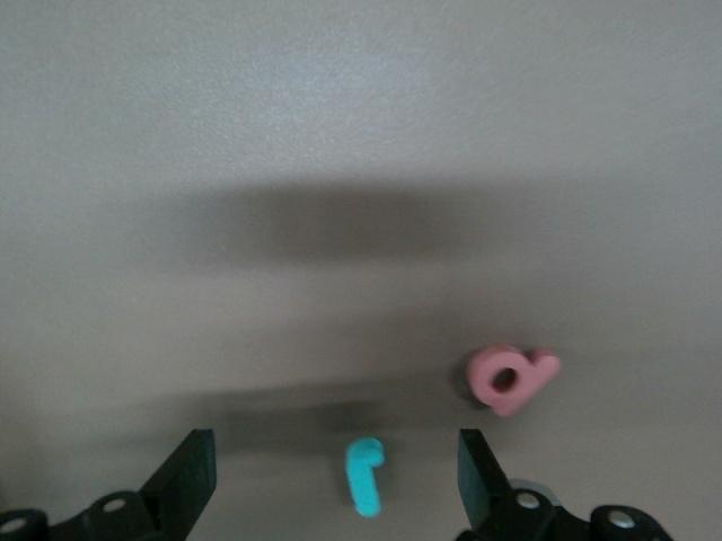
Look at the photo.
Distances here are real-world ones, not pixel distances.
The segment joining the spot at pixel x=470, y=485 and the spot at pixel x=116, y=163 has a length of 16 centimeters.
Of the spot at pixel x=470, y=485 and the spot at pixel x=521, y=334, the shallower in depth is the spot at pixel x=470, y=485.
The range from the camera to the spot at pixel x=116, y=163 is 15 centimeters.
